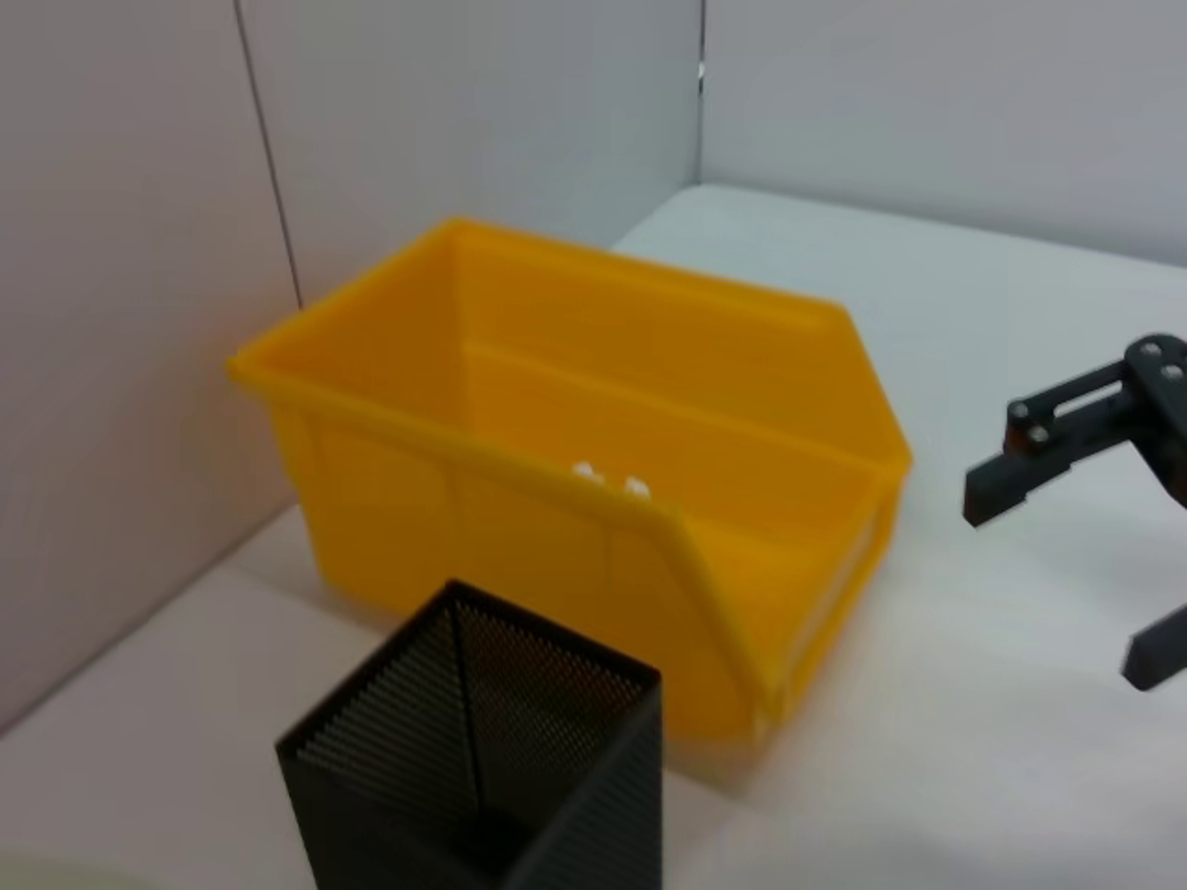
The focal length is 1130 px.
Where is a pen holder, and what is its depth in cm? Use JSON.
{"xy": [485, 761], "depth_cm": 36.2}
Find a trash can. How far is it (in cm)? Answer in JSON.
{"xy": [559, 483], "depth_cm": 35.3}
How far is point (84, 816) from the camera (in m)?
0.393
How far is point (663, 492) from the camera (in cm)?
50.2
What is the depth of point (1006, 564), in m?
0.481
